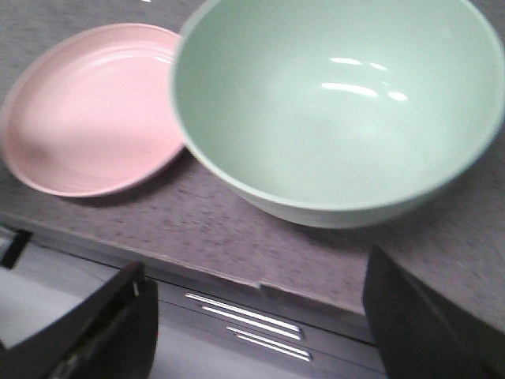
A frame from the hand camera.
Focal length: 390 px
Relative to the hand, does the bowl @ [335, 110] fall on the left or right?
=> right
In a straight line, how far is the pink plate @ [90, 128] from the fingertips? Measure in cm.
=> 31.1 centimetres
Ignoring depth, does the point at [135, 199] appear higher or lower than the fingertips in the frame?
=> higher
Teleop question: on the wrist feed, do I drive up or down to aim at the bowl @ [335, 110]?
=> up
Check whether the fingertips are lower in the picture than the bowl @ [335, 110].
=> yes
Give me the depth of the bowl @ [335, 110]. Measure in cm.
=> 32.6 centimetres
